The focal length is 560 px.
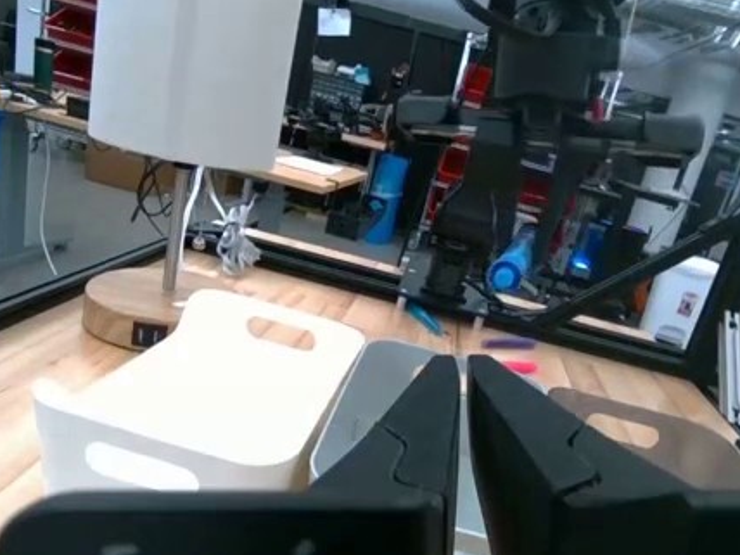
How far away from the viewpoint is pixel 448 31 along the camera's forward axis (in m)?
3.434

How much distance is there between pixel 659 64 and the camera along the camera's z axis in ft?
12.839

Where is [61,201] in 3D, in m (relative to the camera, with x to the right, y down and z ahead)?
(-1.765, -0.436, 3.352)

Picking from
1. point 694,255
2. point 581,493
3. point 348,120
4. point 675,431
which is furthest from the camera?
point 348,120

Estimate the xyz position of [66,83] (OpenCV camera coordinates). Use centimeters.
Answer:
(-194.8, -124.7, 376.7)

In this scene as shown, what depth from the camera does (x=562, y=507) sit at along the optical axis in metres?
0.056

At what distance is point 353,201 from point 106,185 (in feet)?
5.412

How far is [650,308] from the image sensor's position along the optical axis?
3.353 m

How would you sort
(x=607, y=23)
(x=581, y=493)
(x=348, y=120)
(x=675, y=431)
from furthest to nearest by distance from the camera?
(x=348, y=120)
(x=675, y=431)
(x=607, y=23)
(x=581, y=493)

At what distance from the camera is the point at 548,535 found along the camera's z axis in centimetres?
6.0

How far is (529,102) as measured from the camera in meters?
0.328

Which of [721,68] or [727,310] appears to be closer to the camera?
[727,310]

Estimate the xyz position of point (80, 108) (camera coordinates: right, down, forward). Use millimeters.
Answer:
(-986, -579, 1994)

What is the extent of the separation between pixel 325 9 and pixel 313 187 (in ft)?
6.954

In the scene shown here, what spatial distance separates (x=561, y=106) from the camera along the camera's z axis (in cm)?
32.2

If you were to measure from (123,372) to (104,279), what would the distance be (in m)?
0.222

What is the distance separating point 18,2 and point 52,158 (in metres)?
1.011

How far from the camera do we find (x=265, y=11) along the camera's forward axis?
46.1cm

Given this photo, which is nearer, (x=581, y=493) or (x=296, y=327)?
(x=581, y=493)

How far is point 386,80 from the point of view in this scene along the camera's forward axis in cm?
350.7

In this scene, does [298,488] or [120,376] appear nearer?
[298,488]

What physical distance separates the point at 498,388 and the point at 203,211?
2.391ft

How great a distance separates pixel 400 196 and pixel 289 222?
2.344 feet
